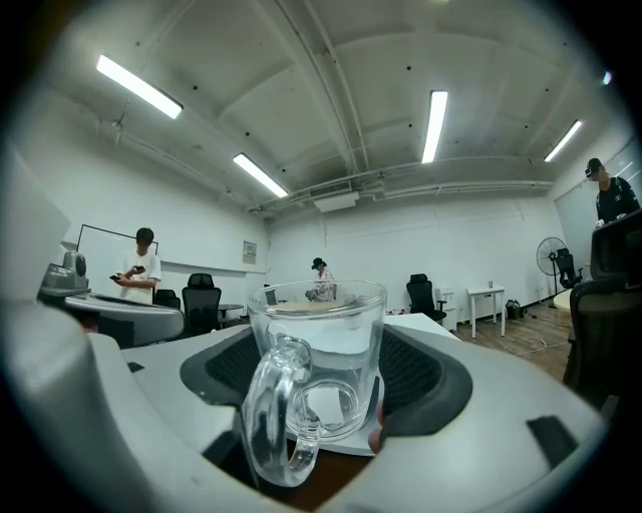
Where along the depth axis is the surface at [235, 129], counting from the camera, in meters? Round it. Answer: 1.8
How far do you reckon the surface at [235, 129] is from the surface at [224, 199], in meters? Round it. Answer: 1.8
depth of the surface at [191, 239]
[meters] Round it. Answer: 2.4
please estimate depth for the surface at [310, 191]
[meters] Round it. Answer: 3.2
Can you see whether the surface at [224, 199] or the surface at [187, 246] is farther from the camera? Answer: surface at [224, 199]
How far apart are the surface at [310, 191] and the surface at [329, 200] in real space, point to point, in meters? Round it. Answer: 0.5
